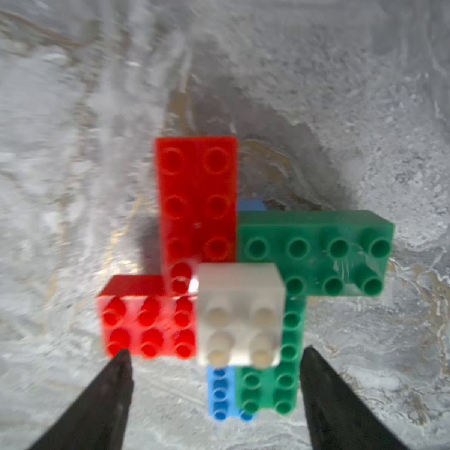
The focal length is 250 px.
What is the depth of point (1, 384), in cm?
17.8
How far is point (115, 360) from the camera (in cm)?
8.5
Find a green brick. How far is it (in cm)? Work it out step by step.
Location: (328, 249)
Edge pixels: (237, 254), (390, 253)
Size in the image = √((390 - 237)² + (254 - 253)²) = 153 px
Real size ≈ 6.3 cm
Distance = focal length · real size / size in the image = 250 · 6.3 / 153 = 10.3 cm
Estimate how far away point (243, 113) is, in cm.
12.8
